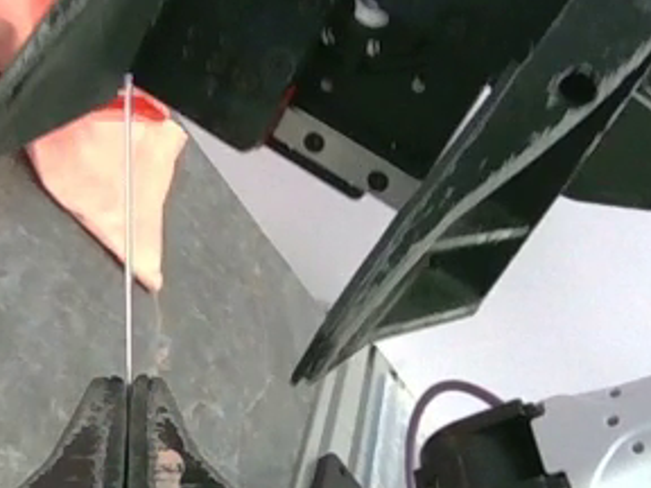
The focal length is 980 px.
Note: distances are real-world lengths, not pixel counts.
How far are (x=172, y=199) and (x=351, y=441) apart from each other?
8.44 inches

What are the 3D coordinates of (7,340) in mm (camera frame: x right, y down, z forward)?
(-145, 44, 429)

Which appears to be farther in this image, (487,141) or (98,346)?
(98,346)

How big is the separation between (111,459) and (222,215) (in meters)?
0.615

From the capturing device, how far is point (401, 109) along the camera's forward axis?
265mm

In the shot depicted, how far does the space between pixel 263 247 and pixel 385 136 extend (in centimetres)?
49.0

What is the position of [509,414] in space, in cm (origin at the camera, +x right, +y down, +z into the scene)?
(9.1, 8.8, 52.5)

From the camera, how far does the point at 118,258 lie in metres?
0.554

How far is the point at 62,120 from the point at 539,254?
616 mm

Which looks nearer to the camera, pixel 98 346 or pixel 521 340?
pixel 98 346

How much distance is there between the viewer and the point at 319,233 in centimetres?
79.8

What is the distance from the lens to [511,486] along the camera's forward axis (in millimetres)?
497

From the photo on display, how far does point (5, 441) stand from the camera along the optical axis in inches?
15.51

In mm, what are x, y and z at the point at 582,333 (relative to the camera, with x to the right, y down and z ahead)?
(197, 72, 823)

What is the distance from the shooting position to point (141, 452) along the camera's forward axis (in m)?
0.109

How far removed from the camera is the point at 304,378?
0.652 feet

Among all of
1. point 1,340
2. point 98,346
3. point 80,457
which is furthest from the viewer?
point 98,346

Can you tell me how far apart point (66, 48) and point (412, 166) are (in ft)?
0.335

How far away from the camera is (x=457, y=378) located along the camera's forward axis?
33.63 inches

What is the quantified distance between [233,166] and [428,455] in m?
0.316

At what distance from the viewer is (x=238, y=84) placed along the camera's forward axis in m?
0.264

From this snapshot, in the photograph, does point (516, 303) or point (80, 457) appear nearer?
point (80, 457)

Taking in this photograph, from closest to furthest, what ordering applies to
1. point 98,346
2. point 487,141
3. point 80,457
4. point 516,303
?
1. point 80,457
2. point 487,141
3. point 98,346
4. point 516,303
